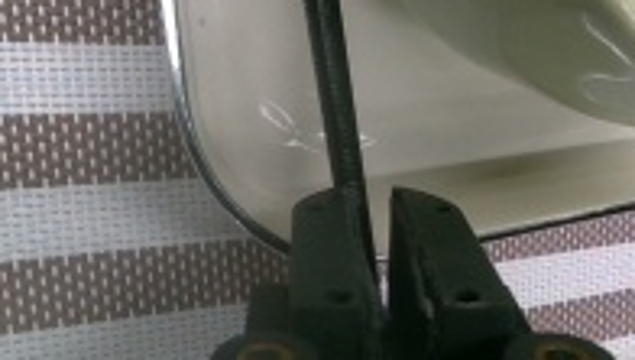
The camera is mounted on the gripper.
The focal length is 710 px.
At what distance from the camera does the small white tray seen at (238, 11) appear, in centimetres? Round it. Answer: The depth is 12cm.
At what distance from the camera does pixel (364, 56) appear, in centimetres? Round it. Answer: The depth is 13cm.
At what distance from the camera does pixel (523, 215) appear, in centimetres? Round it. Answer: The depth is 14cm.
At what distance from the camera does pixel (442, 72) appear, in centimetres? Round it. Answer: The depth is 14cm.
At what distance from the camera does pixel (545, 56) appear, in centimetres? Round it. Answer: The depth is 9cm.
